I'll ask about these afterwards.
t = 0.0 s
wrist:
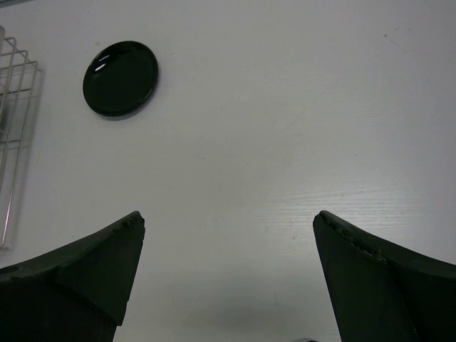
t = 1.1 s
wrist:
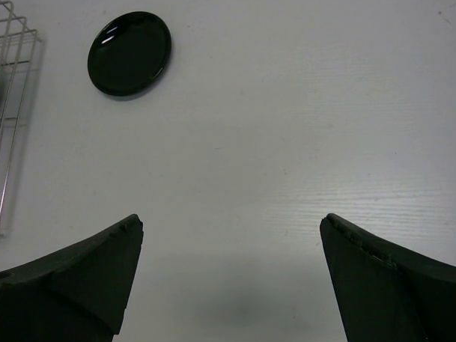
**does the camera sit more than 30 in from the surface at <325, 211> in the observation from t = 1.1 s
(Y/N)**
N

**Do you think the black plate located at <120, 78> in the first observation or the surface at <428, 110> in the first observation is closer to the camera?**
The surface at <428, 110> in the first observation

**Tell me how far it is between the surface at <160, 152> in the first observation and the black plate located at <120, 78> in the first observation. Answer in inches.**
About 6.7 in

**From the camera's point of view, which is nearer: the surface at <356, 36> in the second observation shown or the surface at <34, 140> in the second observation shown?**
The surface at <356, 36> in the second observation shown

